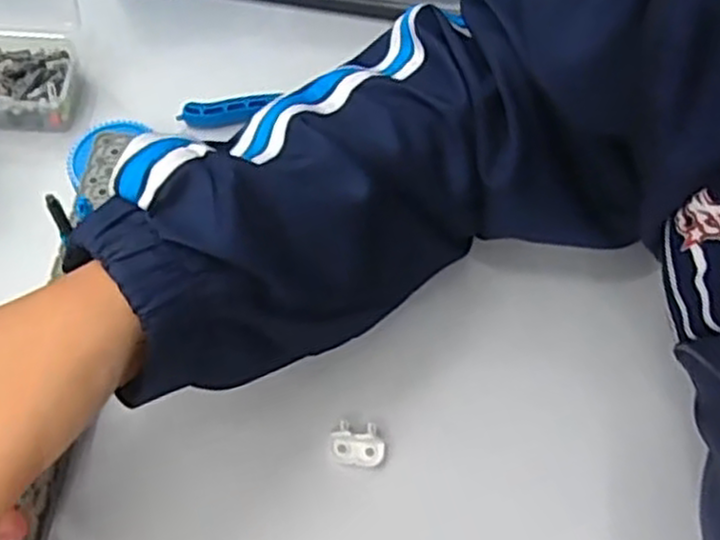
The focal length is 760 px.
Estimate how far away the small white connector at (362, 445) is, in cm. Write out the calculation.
Endpoints: (330, 445), (386, 445)
Actual size ≈ 2.6 cm
Size in the image = 386 - 330 = 56 px
Depth = focal length * actual size / size in the image = 760 * 2.6 / 56 = 35.3 cm
